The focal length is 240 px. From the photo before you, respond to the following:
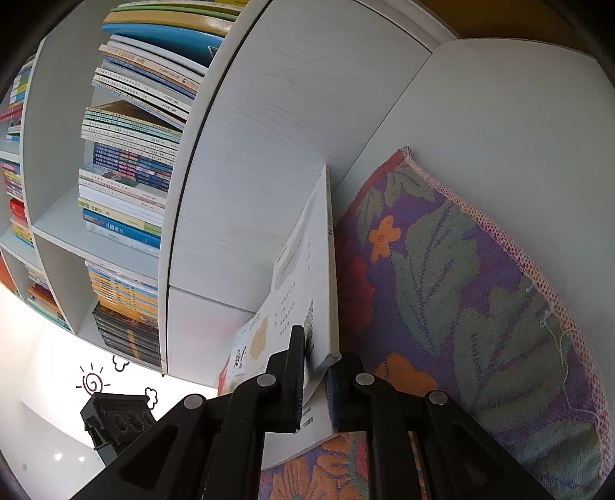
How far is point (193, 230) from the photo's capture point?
0.290 metres

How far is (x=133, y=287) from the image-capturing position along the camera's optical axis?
1.380 ft

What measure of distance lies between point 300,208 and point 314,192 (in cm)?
4.0

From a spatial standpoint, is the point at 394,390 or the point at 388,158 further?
the point at 388,158

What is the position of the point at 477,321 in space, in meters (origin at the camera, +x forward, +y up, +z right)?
(0.065, -0.017, 0.058)

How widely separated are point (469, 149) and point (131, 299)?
63.5 cm

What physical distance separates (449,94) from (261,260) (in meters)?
0.299

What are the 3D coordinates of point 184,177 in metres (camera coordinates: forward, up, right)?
(0.237, 0.113, -0.149)

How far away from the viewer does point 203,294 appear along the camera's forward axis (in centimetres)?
37.8

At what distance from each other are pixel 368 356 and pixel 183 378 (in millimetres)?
775

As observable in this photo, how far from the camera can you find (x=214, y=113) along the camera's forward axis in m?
0.189

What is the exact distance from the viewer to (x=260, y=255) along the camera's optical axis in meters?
0.326

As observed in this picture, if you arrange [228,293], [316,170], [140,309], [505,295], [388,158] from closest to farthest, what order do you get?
[505,295]
[388,158]
[316,170]
[228,293]
[140,309]

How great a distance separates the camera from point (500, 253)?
0.210ft

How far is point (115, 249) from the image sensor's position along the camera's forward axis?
13.47 inches

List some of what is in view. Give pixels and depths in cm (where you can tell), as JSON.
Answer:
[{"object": "floral cloth", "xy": [461, 307], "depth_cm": 7.3}, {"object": "shelf", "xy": [54, 128]}, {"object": "bird book", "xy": [307, 277]}]

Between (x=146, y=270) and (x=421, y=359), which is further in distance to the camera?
(x=146, y=270)

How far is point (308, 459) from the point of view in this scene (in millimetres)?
116
